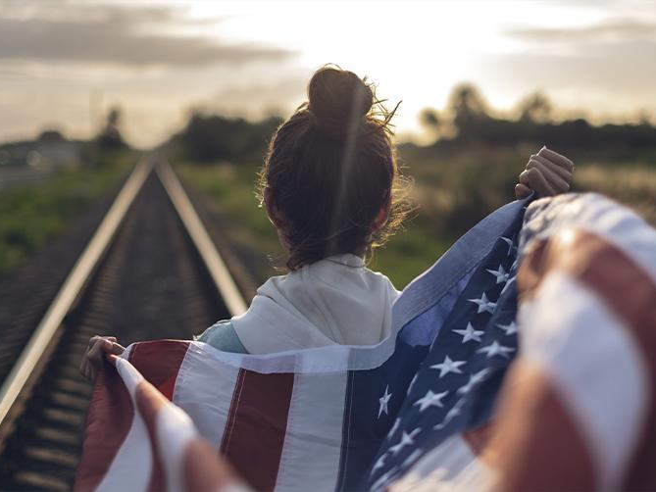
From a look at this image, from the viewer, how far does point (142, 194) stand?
74.7ft

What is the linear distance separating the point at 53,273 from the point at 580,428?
821cm

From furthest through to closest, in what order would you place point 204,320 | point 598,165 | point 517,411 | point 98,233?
1. point 598,165
2. point 98,233
3. point 204,320
4. point 517,411

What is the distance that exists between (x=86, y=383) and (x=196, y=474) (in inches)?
151

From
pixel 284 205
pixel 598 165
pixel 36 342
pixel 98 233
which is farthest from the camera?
pixel 598 165

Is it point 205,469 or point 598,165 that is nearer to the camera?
point 205,469

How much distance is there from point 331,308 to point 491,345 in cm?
48

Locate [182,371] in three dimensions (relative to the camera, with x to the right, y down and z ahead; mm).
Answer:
(-393, 341, 2064)

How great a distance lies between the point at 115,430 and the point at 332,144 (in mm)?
920

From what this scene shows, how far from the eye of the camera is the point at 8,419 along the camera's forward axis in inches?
147

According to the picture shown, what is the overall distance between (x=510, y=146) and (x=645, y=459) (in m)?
18.4

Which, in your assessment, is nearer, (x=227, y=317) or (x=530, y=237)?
(x=530, y=237)

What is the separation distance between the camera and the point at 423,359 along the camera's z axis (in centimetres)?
201

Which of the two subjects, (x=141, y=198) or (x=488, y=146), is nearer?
(x=488, y=146)

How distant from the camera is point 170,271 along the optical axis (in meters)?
9.08

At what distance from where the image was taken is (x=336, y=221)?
2.05 m

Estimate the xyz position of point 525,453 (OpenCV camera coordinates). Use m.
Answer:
(0.29, 0.30, 1.10)

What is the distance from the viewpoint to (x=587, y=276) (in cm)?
121

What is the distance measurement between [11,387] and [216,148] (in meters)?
61.4

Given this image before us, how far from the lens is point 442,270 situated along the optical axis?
211 cm

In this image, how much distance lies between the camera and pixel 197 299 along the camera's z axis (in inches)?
286

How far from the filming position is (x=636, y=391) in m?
1.09

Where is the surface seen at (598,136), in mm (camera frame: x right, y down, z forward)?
(12346, -4989, 34648)
